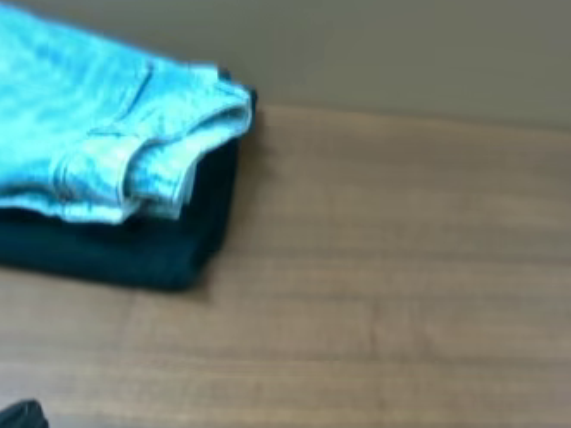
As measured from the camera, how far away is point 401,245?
0.447 meters

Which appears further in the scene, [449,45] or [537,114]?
[537,114]

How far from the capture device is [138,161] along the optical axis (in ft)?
1.223

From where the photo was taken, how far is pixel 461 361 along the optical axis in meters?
0.362

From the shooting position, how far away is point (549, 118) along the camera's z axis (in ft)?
2.030

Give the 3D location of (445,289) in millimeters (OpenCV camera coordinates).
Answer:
(122, 57, 414)

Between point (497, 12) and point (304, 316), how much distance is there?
36.8 cm

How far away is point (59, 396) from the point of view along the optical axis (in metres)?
0.325

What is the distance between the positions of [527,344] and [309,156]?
10.26 inches

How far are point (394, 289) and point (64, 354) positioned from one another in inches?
8.89

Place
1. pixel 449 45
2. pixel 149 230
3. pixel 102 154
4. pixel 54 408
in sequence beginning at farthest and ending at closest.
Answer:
1. pixel 449 45
2. pixel 149 230
3. pixel 102 154
4. pixel 54 408

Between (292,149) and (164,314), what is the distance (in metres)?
0.228

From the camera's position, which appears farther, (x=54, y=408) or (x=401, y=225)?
(x=401, y=225)

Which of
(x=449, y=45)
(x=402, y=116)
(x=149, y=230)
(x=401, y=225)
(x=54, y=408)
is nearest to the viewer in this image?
(x=54, y=408)

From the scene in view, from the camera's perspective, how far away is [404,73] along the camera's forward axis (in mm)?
586

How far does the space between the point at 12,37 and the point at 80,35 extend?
0.055 meters

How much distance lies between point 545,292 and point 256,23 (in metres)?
0.365

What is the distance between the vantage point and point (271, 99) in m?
0.610

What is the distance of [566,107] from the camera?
0.608 metres

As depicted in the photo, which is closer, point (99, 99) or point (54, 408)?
point (54, 408)

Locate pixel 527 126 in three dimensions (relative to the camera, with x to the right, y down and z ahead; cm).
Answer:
(27.6, -10.0, 62.3)

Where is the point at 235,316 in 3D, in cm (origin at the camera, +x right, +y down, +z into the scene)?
(-3.3, 6.9, 37.9)

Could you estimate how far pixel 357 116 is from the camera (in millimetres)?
605
